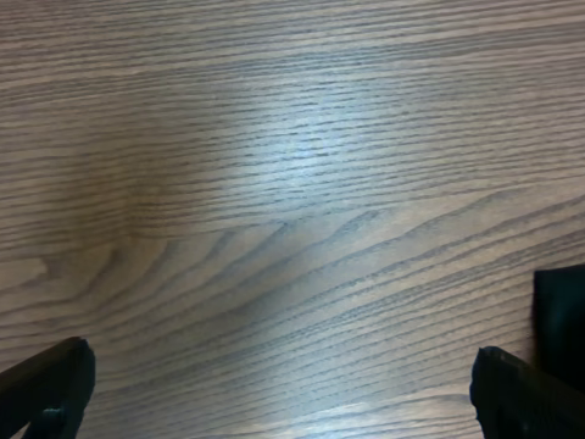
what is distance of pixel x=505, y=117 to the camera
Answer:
~23.7 centimetres
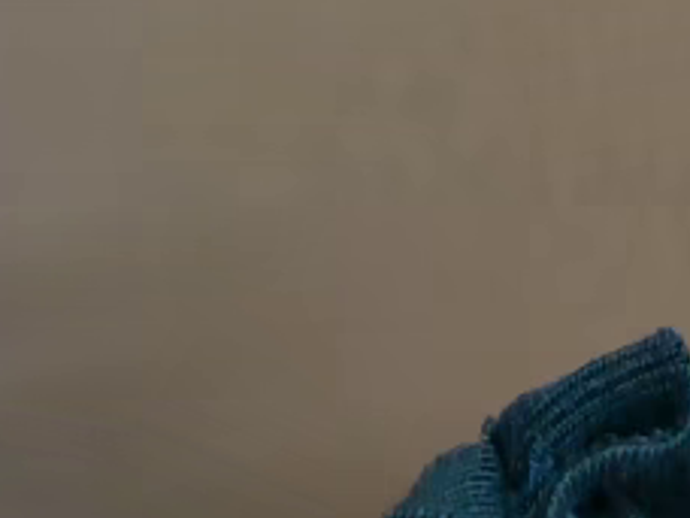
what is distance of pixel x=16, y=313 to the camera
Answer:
~33.9 centimetres
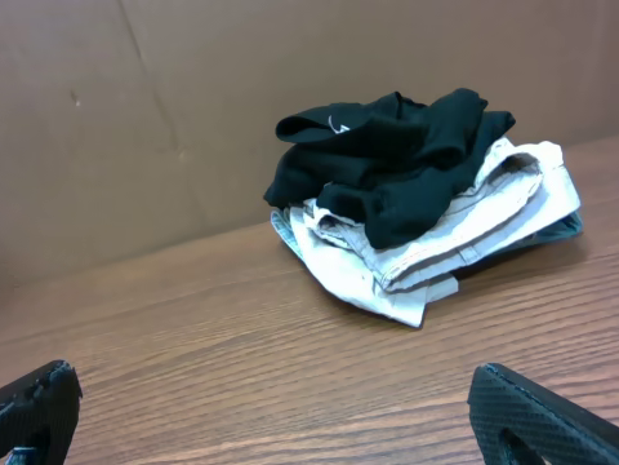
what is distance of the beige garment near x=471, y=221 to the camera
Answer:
~37.3 centimetres
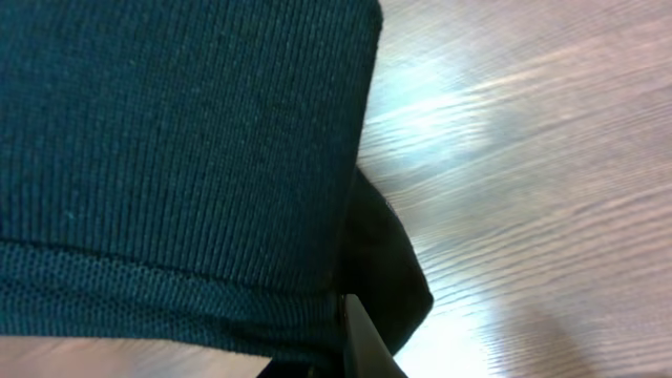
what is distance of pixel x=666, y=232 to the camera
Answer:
~33.9 centimetres
